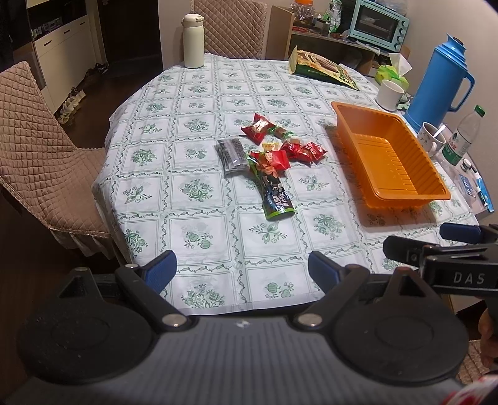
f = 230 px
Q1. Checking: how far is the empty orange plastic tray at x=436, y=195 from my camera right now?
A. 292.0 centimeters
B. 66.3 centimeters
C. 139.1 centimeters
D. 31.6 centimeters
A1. D

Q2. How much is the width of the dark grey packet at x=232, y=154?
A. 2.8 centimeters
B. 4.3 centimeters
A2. B

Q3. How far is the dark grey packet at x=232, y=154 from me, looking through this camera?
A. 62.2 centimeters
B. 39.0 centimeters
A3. B

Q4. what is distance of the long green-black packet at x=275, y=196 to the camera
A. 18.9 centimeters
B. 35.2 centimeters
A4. B

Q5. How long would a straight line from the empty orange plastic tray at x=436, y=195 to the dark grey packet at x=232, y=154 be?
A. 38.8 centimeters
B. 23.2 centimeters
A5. A

